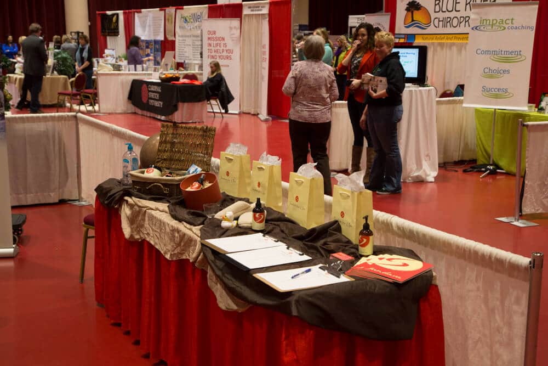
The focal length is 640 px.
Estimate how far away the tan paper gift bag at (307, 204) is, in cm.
252.5
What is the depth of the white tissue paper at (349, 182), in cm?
229.1
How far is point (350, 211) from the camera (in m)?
2.285
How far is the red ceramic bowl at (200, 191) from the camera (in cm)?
290.6
